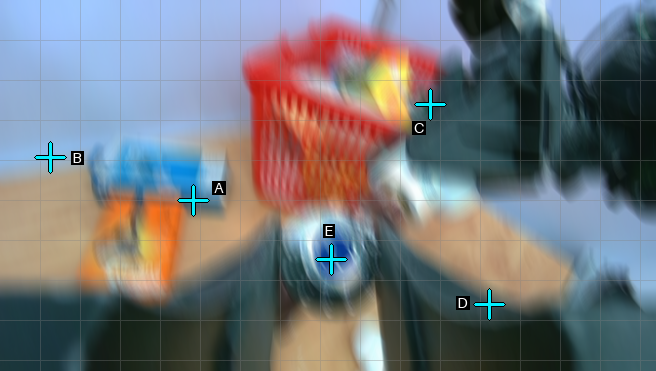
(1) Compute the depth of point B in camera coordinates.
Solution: roughly 22.1 inches
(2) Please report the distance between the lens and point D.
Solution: roughly 2.7 inches
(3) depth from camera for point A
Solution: roughly 21.3 inches
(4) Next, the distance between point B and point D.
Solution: roughly 28.1 inches
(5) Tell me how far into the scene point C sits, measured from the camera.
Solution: roughly 9.4 inches
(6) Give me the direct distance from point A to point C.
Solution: roughly 17.0 inches
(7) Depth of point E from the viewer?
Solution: roughly 4.6 inches
